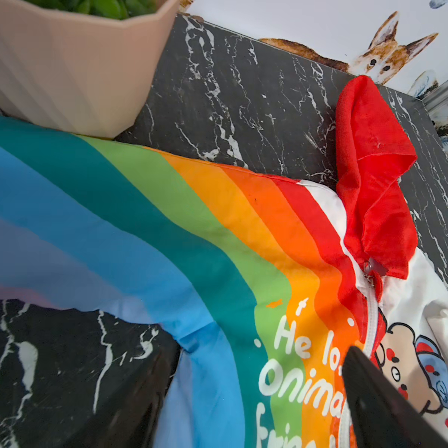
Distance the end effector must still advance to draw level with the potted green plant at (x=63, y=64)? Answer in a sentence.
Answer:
The remaining forward travel before the fingers are even with the potted green plant at (x=63, y=64) is 86 mm.
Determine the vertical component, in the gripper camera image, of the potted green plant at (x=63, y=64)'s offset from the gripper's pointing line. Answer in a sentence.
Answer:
Aligning the fingers with the potted green plant at (x=63, y=64), as seen in the wrist camera, takes a vertical move of 96 mm up.
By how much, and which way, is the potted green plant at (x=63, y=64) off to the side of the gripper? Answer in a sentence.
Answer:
The off-center distance of the potted green plant at (x=63, y=64) from the gripper centerline is 101 mm left.
